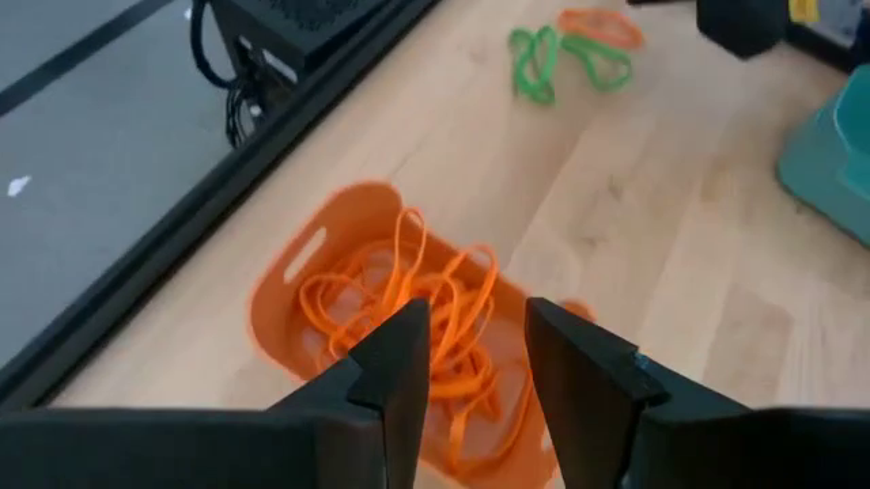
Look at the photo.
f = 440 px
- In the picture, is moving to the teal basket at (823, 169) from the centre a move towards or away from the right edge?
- Towards.
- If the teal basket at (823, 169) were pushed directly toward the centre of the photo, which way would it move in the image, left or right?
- Left.
